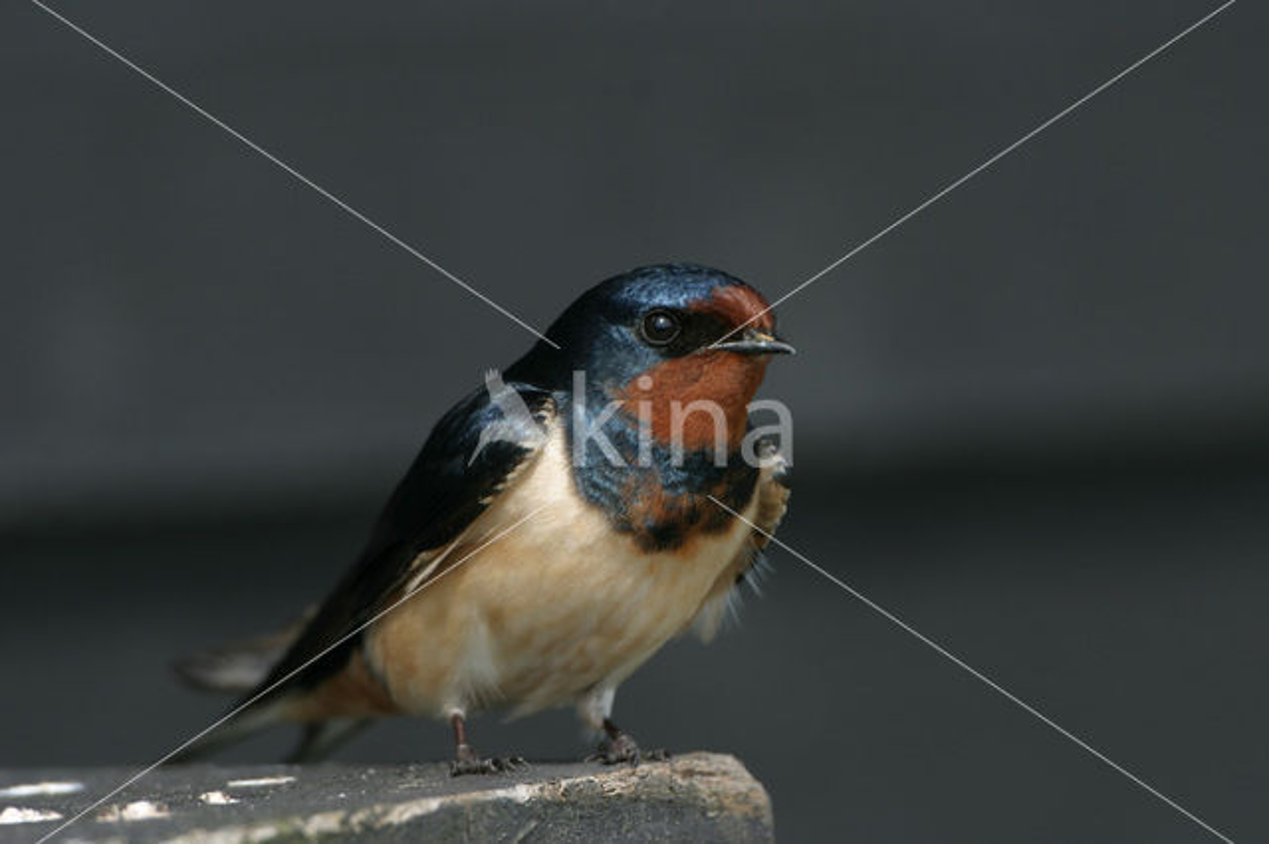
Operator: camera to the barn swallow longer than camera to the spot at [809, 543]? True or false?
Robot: false
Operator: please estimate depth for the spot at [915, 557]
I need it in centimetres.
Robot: 63.8
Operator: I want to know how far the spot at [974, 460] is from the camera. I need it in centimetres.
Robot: 62.7
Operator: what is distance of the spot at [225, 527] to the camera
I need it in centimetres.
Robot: 63.1
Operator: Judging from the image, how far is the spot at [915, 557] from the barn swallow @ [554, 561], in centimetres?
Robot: 20.5
